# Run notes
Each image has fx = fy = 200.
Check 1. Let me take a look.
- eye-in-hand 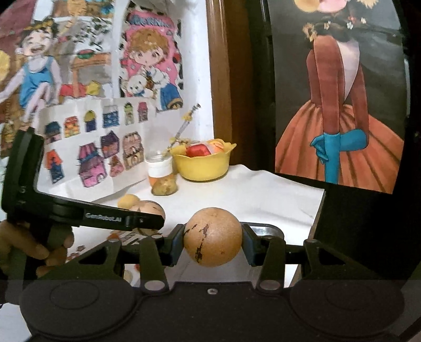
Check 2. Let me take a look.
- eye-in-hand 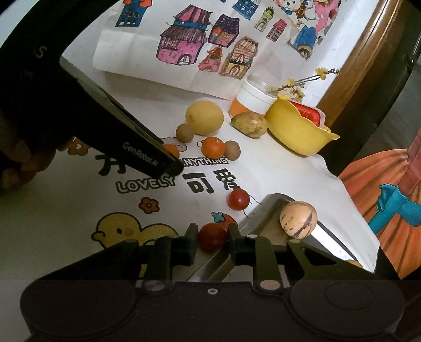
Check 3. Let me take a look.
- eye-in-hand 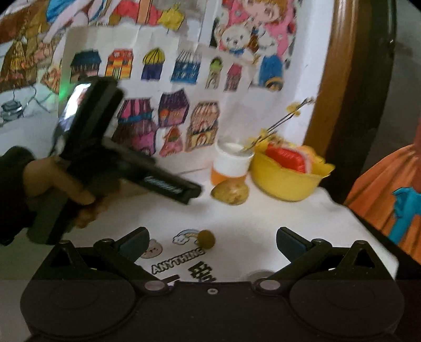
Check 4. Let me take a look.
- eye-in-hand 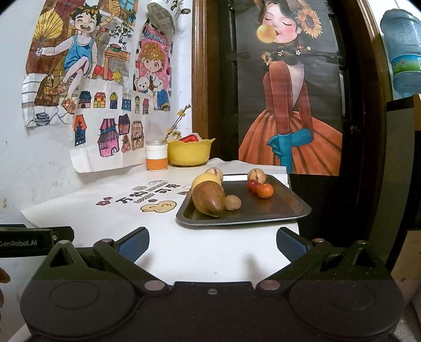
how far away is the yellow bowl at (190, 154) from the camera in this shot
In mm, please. 721 millimeters
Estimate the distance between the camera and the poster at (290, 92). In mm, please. 925 millimeters
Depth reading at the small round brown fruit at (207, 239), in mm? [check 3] 287 millimeters
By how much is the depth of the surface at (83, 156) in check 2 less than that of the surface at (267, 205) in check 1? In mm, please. 308 millimeters
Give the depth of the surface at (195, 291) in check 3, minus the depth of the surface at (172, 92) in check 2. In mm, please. -285 millimeters
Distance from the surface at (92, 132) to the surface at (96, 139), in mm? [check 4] 23 millimeters
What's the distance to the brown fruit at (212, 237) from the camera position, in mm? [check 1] 115 millimeters
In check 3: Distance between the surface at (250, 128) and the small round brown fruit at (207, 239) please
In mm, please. 303 millimeters
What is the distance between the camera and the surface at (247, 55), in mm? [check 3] 347 millimeters
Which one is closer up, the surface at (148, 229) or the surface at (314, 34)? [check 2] the surface at (148, 229)
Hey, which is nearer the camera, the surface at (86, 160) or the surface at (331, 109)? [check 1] the surface at (86, 160)
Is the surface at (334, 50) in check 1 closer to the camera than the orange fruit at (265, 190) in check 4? no
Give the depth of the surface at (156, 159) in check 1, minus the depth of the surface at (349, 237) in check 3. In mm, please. 207 millimeters
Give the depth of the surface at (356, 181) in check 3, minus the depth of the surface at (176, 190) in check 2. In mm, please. 394 millimeters
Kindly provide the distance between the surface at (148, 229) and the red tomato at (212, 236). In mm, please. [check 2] 54 millimeters
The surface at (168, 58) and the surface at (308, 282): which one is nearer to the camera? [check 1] the surface at (308, 282)
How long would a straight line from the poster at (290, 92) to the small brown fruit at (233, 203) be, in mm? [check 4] 882 millimeters
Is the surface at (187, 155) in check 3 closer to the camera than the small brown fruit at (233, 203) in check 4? no
